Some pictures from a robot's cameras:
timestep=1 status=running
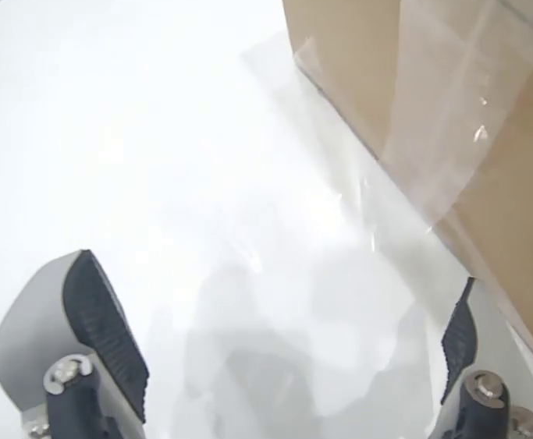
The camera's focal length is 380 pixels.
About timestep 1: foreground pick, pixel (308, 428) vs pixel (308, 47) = Pixel (308, 428).
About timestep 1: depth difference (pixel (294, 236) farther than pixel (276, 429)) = 3.6cm.
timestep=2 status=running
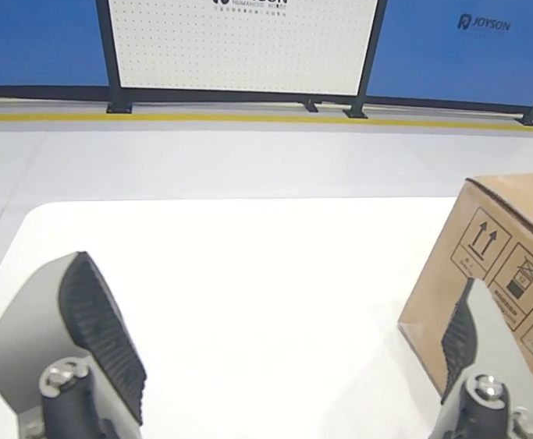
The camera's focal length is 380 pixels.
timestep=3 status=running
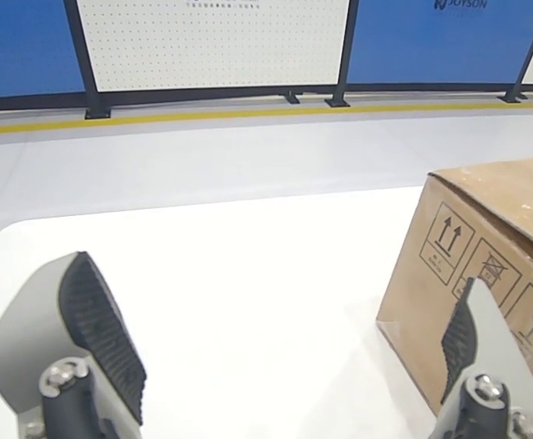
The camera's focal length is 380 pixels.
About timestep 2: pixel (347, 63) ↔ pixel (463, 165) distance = 92.7cm.
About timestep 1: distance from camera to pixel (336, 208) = 18.3cm.
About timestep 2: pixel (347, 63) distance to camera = 235.0cm.
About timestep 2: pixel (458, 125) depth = 257.2cm.
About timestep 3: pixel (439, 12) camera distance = 234.5cm.
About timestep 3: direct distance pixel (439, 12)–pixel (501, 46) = 58.6cm.
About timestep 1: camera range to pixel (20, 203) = 22.8cm.
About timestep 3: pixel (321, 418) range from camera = 27.1cm.
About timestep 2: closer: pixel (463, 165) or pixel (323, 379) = Pixel (323, 379).
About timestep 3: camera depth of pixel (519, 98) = 284.2cm.
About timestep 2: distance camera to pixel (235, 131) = 214.9cm.
